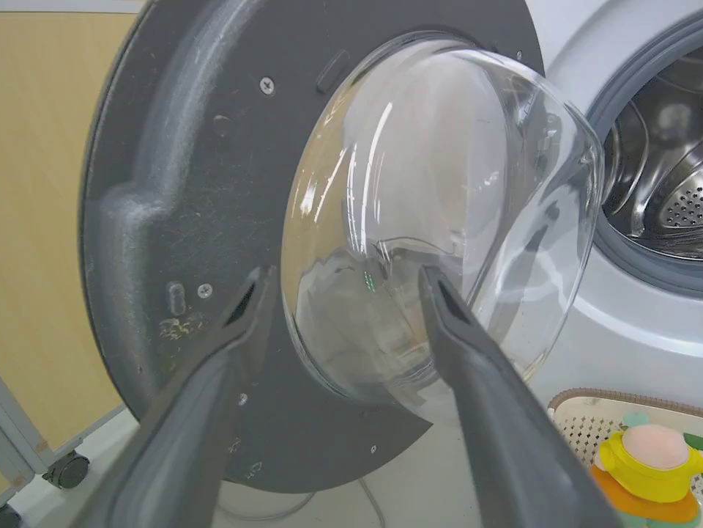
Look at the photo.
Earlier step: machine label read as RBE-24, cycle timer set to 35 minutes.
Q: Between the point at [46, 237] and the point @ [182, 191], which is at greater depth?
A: The point at [46, 237]
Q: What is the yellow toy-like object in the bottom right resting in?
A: A pale basket with holes
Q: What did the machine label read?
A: The machine label read RBE-24.
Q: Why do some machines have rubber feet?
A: Rubber feet help reduce vibration and keep the machine from sliding.
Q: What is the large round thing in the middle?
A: It is the open door of a front-loading washing machine, with a clear bowl-shaped window.
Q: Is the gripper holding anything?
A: No, the gripper's jaws are open and nothing appears to be held between them.
